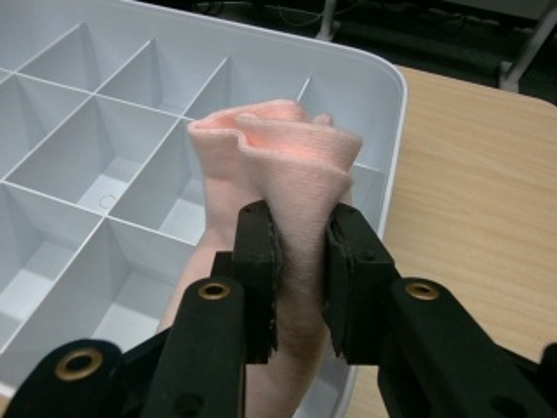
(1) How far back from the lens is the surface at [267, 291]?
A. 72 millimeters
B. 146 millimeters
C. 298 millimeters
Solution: A
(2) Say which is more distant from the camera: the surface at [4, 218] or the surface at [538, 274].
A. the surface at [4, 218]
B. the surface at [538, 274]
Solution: B
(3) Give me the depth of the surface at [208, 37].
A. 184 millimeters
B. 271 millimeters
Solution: B
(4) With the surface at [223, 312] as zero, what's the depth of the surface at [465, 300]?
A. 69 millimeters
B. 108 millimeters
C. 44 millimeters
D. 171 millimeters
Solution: D
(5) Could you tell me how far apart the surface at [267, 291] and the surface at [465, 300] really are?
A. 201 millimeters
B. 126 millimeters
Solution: A
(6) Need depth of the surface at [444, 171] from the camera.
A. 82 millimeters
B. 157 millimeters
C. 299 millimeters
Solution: C
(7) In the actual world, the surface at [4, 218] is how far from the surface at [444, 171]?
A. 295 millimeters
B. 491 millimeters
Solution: A
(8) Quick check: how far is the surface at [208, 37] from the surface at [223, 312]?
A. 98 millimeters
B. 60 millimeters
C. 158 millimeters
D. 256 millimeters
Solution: D
